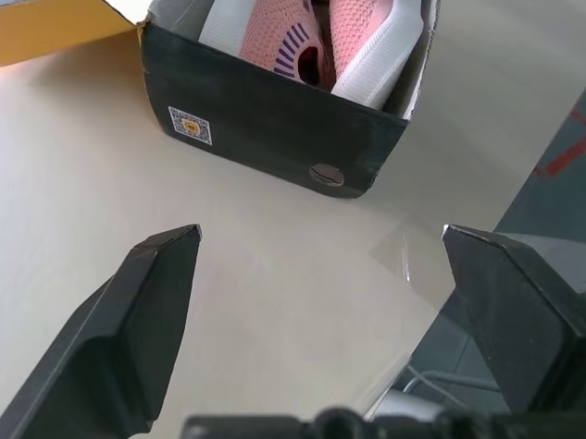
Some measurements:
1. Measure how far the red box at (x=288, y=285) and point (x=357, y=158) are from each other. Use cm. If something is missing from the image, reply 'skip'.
skip
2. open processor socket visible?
No
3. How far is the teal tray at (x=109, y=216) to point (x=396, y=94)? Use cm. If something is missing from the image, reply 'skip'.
skip
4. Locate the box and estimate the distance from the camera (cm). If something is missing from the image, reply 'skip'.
(x=274, y=117), 17.1 cm
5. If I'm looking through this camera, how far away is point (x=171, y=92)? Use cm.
17.8 cm
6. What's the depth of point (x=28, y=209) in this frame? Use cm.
17.9 cm
